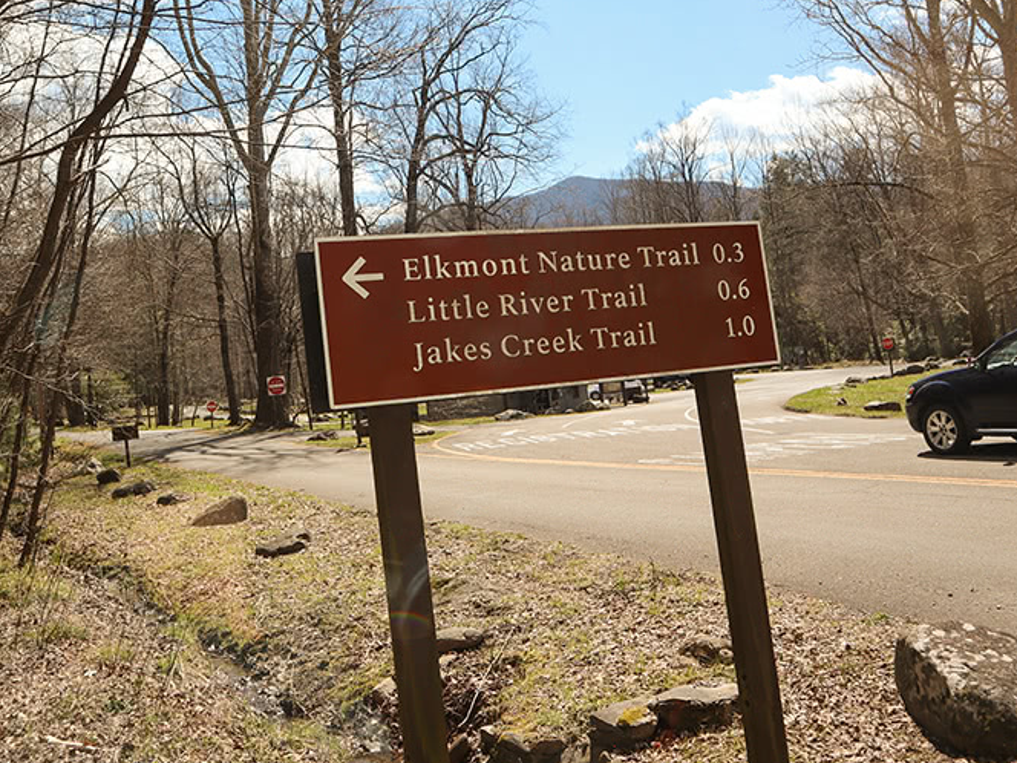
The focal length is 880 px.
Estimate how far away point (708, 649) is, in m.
5.867
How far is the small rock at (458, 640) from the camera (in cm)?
693.0
